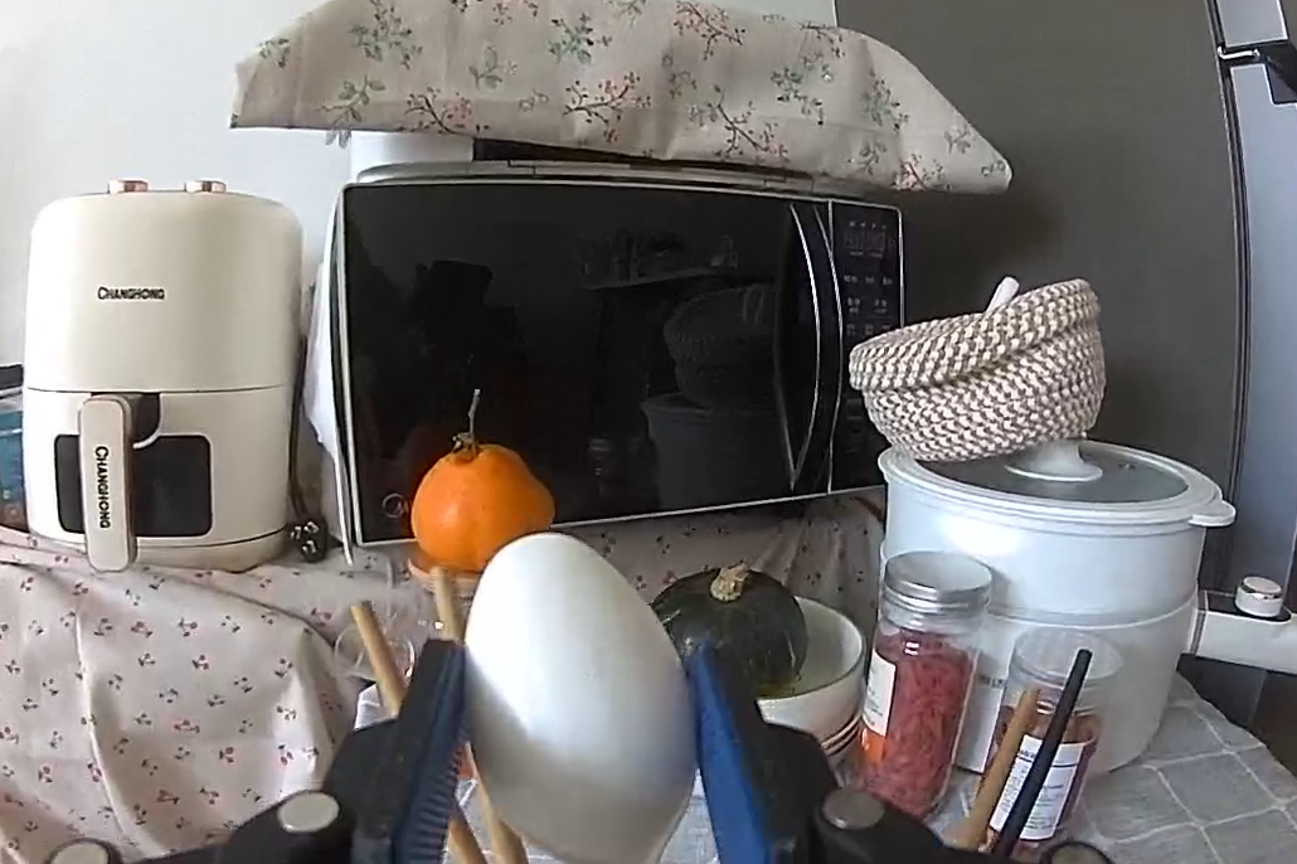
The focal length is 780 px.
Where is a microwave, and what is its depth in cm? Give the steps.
Pixel: (656, 335)
Edge pixels: (613, 166), (623, 518)
Apparent size = √((623 - 613)² + (518 - 166)²) = 352 px
Actual size ≈ 25.3 cm
Depth = focal length · actual size / apparent size = 780 · 25.3 / 352 = 56.1 cm
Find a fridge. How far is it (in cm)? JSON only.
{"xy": [1166, 23], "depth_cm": 42.4}
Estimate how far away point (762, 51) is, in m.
0.503
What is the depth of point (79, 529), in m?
0.487
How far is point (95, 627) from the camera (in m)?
0.458
